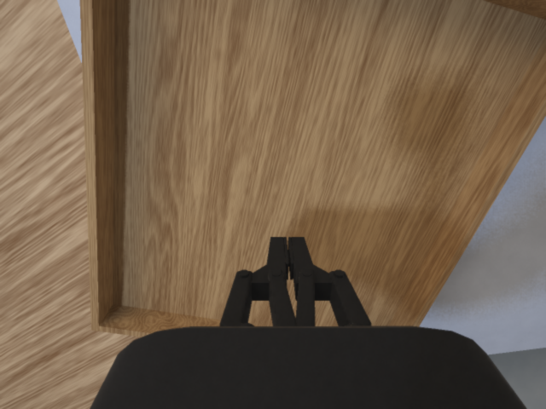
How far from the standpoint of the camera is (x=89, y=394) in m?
0.35

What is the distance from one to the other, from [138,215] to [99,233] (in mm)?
32

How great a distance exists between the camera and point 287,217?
251 millimetres

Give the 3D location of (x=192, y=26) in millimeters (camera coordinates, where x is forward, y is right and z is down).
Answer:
(190, -52, -115)

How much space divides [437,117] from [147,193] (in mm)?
231

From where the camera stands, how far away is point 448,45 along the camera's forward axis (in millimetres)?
199

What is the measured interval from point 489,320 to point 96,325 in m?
0.39

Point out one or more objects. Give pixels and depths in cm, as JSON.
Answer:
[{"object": "tray", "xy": [297, 146], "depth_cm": 22.5}]

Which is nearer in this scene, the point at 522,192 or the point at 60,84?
the point at 60,84

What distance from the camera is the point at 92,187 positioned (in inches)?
8.14

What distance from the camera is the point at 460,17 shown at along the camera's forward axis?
0.629ft

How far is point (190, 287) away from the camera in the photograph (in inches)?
11.04

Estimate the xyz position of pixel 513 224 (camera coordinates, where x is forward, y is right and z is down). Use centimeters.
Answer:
(26.3, 21.4, 1.8)

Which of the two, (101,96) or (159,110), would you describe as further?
(159,110)

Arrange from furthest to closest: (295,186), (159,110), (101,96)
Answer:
(295,186), (159,110), (101,96)

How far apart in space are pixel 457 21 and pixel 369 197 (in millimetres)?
131

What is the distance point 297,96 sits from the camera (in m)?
0.21

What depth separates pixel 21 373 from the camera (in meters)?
0.33
